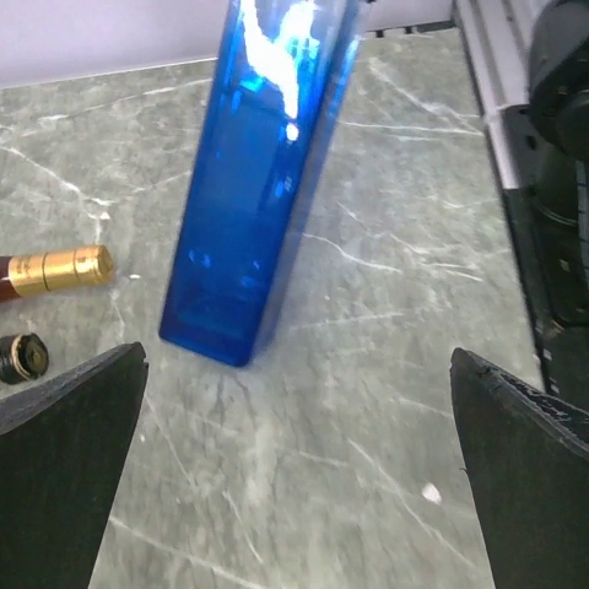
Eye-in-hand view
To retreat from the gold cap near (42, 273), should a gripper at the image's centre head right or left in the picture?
right

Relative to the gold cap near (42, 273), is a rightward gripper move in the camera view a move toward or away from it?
away from

